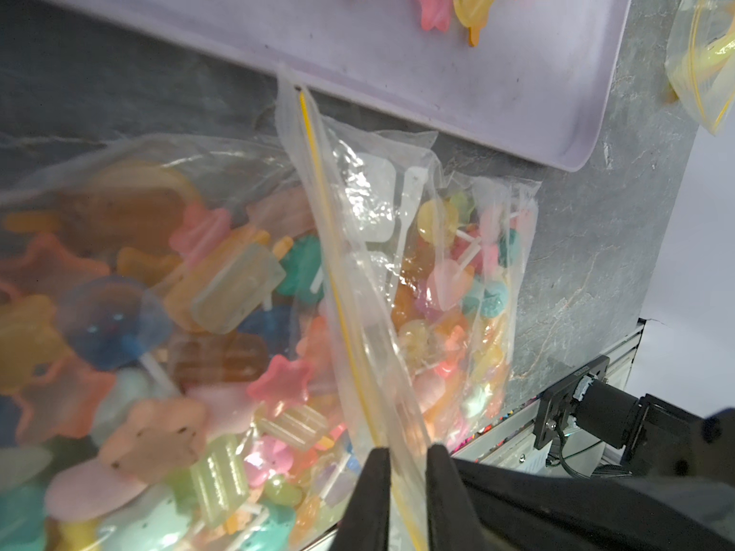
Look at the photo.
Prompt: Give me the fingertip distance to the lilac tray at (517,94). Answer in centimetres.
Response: around 18.3 cm

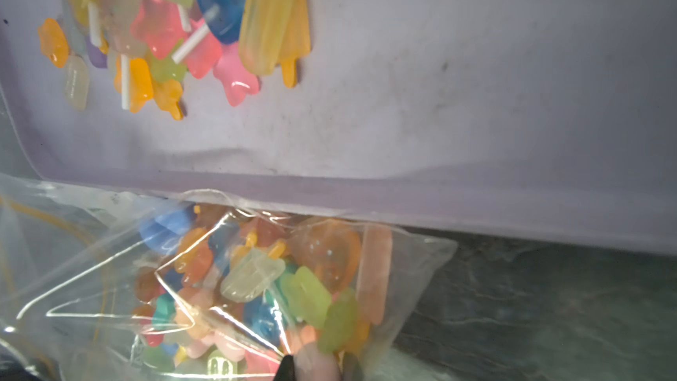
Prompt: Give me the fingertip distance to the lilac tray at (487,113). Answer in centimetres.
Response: around 9.3 cm

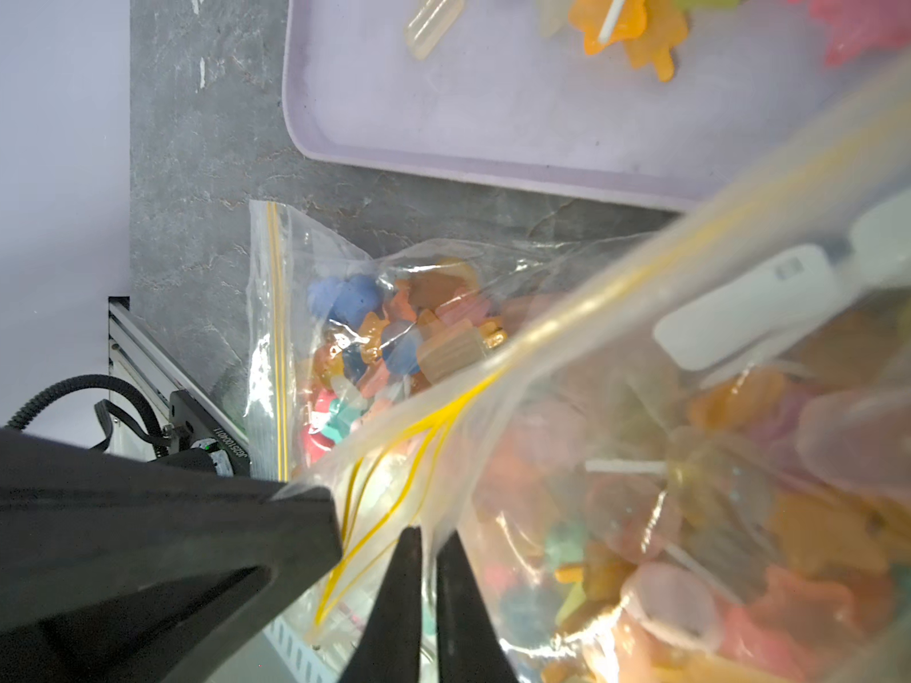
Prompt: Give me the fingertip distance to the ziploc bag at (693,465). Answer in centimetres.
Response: around 7.1 cm

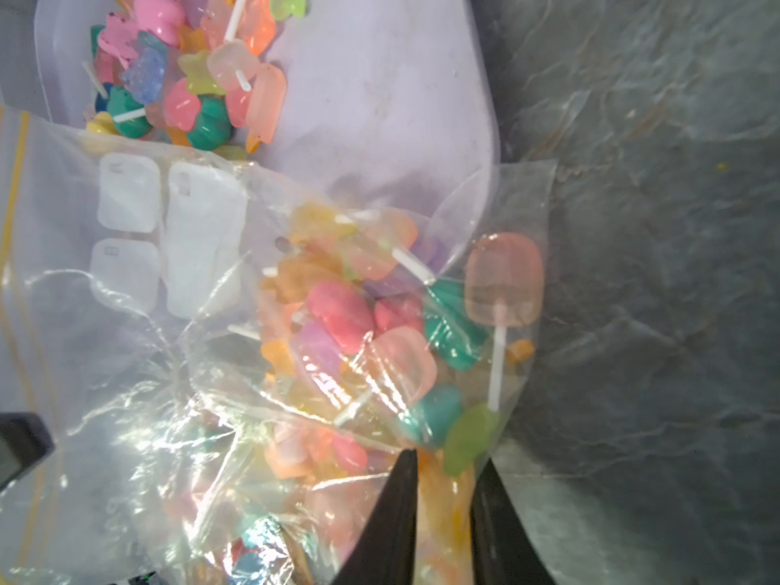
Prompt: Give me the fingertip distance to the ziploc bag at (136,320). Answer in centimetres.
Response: around 12.4 cm

